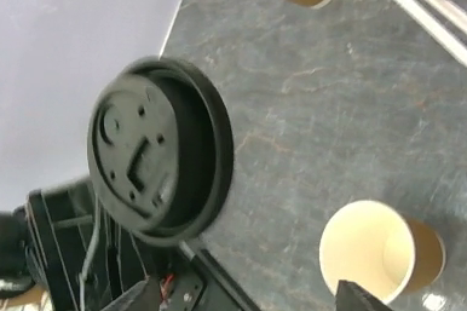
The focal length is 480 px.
Relative to the hand, does the cup at <379, 249> fall on the left or right? Reply in plain English. Right, no doubt.
Camera-to-cup at <379, 249> range? Round it. Reply in plain English. About 46 cm.
